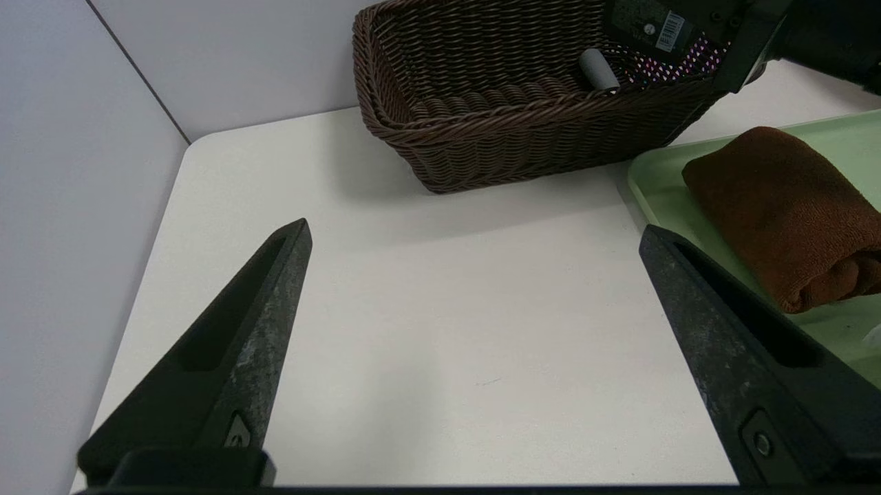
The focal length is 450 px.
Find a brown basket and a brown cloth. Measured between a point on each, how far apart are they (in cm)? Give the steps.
Brown basket: pixel (457, 119), depth ~ 30.5 cm
Brown cloth: pixel (796, 222), depth ~ 26.7 cm
Gap in the image plane ~ 21.7 cm
Depth gap = 30.5 - 26.7 = 3.8 cm
Straight-line distance = sqrt(gap in the image plane**2 + depth gap**2) = sqrt(21.7**2 + 3.8**2) = 22.0 cm
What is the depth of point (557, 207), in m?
0.374
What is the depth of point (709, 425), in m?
0.260
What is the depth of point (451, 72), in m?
0.457
